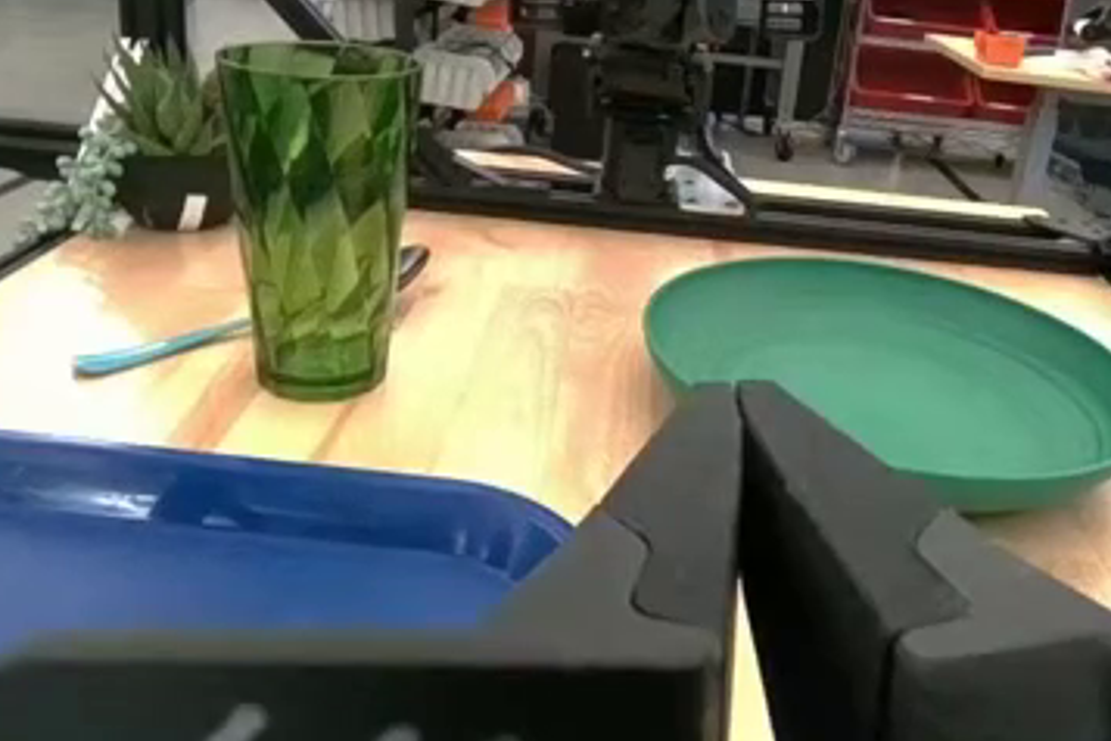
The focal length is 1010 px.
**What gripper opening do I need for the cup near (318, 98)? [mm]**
Around 69 mm.

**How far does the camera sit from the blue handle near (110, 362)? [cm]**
Around 48.0 cm.

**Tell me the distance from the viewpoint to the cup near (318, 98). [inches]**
Around 16.7 in.

